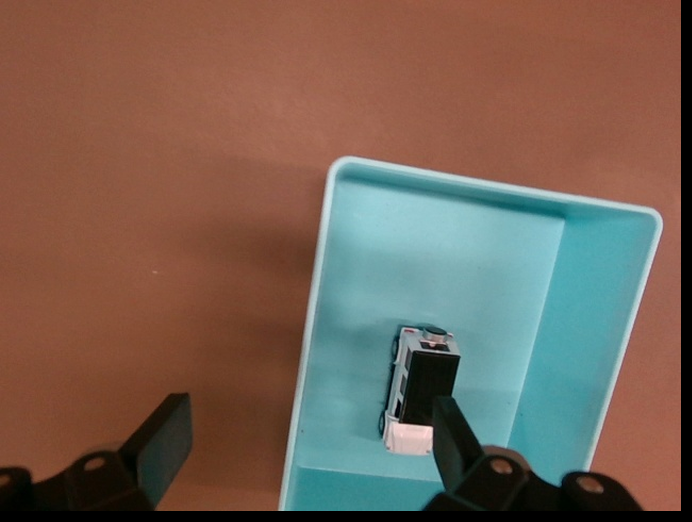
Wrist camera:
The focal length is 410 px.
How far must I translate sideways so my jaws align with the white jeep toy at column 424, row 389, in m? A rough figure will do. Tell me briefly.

Should be 0.08 m to the right.

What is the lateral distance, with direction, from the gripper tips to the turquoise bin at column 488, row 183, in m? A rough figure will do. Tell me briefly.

0.11 m to the right, roughly.

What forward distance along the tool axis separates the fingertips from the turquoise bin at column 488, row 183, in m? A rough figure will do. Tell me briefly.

About 0.12 m, forward only.

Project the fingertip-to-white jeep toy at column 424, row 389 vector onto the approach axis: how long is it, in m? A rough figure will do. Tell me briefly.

0.18 m or so.

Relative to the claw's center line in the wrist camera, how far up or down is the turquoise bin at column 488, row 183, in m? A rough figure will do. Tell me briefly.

Looks like 0.10 m up.

